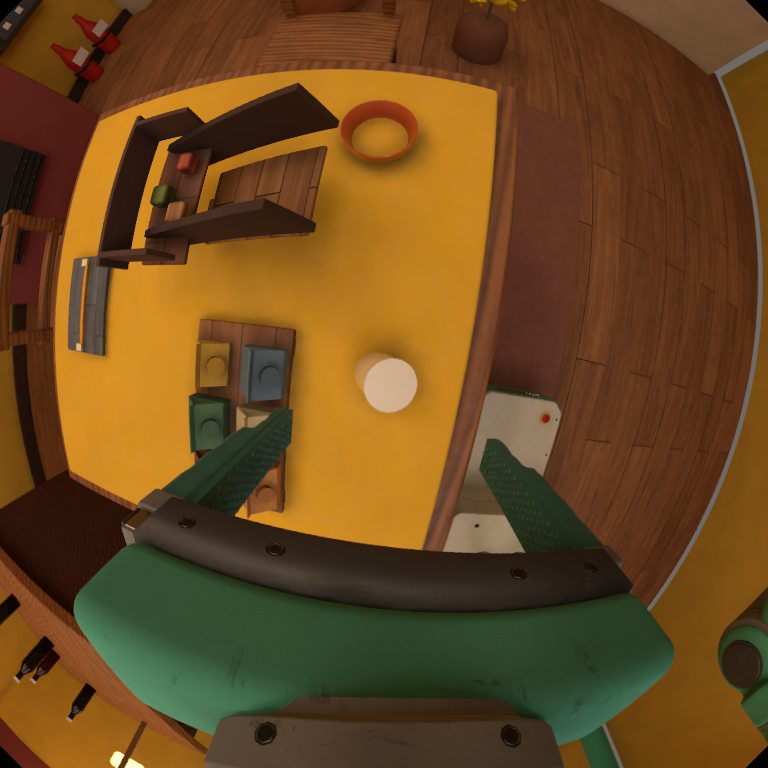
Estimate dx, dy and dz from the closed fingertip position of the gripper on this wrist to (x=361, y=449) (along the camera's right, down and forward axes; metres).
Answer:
(-0.041, 0.073, 0.326)

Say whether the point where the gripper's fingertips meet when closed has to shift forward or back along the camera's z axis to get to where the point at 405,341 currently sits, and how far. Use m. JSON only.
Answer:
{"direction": "forward", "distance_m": 0.289}

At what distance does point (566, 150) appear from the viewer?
1034 millimetres

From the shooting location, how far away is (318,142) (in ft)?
1.402

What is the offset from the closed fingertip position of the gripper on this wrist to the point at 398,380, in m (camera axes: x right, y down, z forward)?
(0.017, -0.043, 0.231)

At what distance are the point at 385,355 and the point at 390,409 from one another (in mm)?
83

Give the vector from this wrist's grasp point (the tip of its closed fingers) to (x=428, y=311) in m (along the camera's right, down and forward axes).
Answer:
(0.066, -0.151, 0.279)

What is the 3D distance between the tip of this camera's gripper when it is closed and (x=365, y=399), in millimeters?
311

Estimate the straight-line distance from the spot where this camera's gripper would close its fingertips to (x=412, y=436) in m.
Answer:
0.326

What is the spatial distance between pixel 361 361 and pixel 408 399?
99mm

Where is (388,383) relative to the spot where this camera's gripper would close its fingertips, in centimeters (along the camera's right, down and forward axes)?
(0.3, -3.8, 22.8)

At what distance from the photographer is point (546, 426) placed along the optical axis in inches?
42.44

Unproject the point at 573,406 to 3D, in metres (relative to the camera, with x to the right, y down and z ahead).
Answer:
(0.873, 0.104, 1.285)

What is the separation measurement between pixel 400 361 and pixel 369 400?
68mm

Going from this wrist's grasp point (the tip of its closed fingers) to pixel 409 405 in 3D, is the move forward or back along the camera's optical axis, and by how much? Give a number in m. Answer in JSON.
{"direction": "forward", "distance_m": 0.309}

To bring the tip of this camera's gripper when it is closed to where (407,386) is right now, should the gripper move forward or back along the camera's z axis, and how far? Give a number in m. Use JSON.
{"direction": "forward", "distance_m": 0.237}

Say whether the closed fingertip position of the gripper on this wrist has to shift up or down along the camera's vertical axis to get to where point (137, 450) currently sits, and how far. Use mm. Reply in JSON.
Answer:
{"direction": "down", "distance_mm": 110}

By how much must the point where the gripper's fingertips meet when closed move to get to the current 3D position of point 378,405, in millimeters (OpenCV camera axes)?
(-11, -8, 232)

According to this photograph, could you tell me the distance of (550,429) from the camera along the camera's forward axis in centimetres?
108.0

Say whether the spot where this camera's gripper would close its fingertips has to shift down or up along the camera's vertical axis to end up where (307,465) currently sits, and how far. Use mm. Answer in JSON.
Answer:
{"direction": "down", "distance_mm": 107}
